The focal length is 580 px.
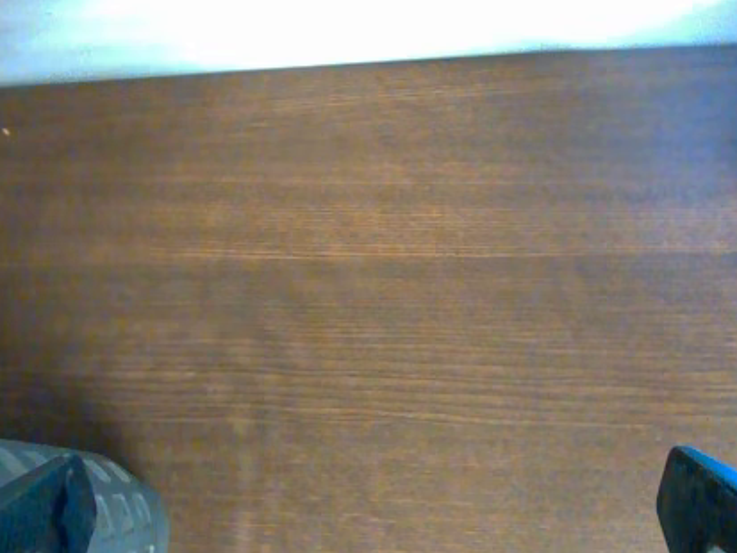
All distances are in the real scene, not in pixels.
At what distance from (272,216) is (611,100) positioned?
0.24m

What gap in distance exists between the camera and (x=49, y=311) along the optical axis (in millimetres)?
403

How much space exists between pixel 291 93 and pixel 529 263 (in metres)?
0.21

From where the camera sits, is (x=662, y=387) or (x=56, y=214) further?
(x=56, y=214)

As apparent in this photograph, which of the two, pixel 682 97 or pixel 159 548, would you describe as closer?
pixel 159 548

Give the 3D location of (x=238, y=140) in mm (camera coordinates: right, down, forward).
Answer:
(-94, -99, 421)

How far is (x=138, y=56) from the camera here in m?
0.43

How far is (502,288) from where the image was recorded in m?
0.36

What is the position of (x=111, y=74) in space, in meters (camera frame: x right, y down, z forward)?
(-0.198, -0.156, 0.450)

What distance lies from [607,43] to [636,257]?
153 millimetres

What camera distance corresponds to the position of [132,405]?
1.233 ft

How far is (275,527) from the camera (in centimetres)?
34.3

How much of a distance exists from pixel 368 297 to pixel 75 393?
0.20 metres

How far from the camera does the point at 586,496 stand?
1.064ft

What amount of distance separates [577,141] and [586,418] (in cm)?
18.1

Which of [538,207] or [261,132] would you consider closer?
[538,207]

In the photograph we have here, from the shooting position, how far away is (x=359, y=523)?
0.34 meters

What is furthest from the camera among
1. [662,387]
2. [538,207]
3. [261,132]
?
[261,132]

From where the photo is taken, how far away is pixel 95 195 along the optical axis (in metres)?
0.42

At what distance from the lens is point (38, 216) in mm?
426

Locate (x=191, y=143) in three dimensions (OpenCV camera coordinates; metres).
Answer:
(-0.129, -0.097, 0.426)

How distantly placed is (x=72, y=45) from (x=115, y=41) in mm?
35

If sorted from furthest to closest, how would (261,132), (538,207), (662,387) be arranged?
(261,132)
(538,207)
(662,387)
